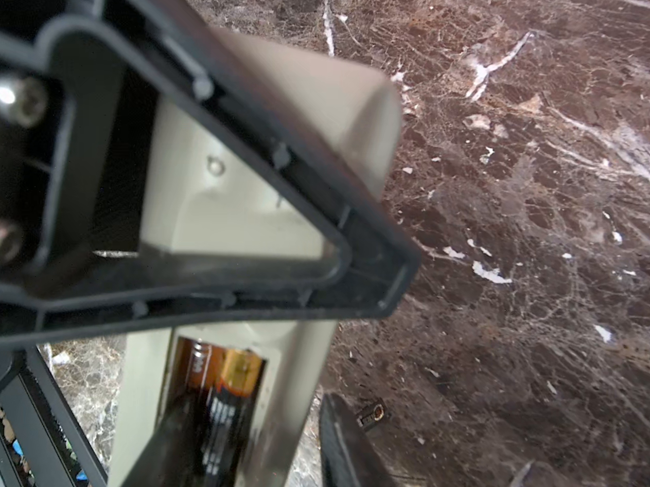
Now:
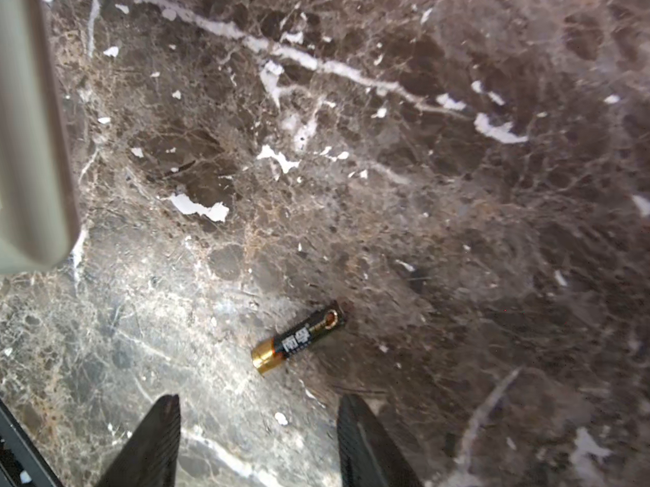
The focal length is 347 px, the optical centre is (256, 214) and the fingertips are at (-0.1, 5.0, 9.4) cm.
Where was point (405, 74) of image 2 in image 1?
[420, 232]
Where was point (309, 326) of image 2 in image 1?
[362, 418]
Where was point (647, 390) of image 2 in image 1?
[636, 485]
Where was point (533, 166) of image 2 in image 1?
[519, 300]
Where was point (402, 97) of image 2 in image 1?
[419, 247]
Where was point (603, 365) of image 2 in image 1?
[597, 462]
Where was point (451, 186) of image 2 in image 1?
[460, 313]
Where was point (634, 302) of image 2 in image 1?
[612, 409]
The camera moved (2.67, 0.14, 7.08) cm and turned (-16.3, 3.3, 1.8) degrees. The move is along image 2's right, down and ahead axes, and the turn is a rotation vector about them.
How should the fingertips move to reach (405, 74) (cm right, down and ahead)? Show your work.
In image 1: (420, 232)
Lens distortion: small, but non-square pixels can throw off triangulation
Depth by eye ≈ 15.5 cm
Right of the camera ≈ 6.7 cm
Down from the camera ≈ -5.9 cm
Offset = (right, down, depth) − fingertips = (6.7, -5.9, 15.5) − (-0.1, 5.0, 9.4) = (6.8, -10.9, 6.1) cm
If I closed now, would that point be between the fingertips? no
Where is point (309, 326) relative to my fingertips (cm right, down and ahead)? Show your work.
In image 1: (362, 418)
Lens distortion: small, but non-square pixels can throw off triangulation
Depth by eye ≈ 14.4 cm
Right of the camera ≈ 2.2 cm
Down from the camera ≈ 4.3 cm
Offset = (right, down, depth) − fingertips = (2.2, 4.3, 14.4) − (-0.1, 5.0, 9.4) = (2.3, -0.7, 5.0) cm
If I closed now, would that point be between the fingertips? no
